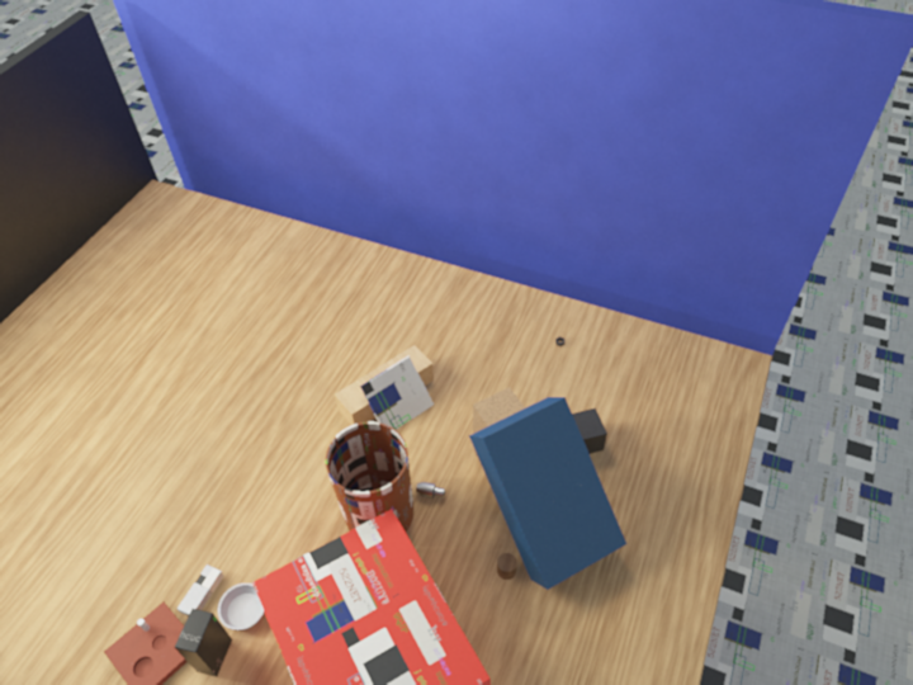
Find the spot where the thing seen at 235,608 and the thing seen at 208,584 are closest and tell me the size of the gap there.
Around 2.0 cm.

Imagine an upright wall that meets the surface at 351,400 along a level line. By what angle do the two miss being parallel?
Around 89°.

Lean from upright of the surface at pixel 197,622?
Around 90°.

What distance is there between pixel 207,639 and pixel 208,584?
Around 10.1 cm.

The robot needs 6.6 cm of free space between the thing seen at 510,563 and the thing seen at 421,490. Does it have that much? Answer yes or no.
Yes.

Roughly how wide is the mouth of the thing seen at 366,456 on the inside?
Around 8.7 cm.

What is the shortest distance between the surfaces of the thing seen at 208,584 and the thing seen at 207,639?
Around 2.9 cm.

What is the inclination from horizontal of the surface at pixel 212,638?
Around 90°.

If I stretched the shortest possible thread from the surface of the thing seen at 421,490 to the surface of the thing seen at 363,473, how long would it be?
Around 0.8 cm.

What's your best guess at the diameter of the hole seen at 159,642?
Around 1.6 cm.

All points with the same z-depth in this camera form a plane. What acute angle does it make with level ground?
Around 40°.

